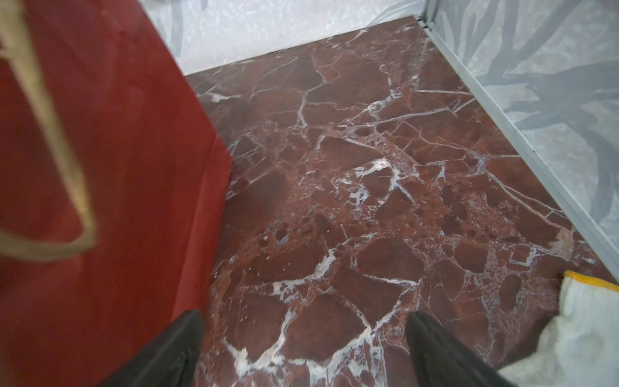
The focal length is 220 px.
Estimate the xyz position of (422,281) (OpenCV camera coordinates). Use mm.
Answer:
(134, 90, 242)

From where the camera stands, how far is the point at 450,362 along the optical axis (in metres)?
0.067

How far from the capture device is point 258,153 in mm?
361

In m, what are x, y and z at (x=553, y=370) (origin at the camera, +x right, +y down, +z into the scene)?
(0.218, 0.142, 0.188)

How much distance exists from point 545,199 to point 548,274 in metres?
0.087

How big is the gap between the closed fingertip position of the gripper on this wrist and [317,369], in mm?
173

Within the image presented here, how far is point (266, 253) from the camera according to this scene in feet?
0.935

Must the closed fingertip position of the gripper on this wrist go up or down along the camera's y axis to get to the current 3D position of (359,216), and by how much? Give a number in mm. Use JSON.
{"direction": "up", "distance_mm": 24}

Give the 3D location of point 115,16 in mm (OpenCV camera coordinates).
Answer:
(-134, -120, 155)

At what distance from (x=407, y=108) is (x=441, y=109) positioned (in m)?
0.050

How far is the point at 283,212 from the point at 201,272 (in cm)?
12.4

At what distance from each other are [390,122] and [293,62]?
246mm

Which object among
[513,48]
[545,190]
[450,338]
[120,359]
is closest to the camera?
[450,338]

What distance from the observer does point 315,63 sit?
0.441 meters

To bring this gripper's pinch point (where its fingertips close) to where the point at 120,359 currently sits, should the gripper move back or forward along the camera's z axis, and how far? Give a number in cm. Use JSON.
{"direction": "forward", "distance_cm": 5.7}

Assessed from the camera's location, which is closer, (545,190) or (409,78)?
(545,190)

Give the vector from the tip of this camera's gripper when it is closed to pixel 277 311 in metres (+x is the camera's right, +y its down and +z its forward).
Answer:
(-0.030, 0.075, 0.157)

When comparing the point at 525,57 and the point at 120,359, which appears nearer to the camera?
the point at 120,359

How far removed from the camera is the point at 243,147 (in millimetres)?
372

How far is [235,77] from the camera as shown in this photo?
46.3cm

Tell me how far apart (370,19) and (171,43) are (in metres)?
0.446

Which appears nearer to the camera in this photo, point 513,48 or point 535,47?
point 535,47

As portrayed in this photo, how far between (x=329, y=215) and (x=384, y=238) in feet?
0.241

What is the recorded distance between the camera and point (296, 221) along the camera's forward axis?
29.8 centimetres

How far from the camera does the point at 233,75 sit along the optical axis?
1.530ft

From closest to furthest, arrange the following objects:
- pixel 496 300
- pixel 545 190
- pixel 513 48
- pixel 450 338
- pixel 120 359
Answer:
pixel 450 338 < pixel 120 359 < pixel 496 300 < pixel 545 190 < pixel 513 48

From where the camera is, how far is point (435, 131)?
0.327 m
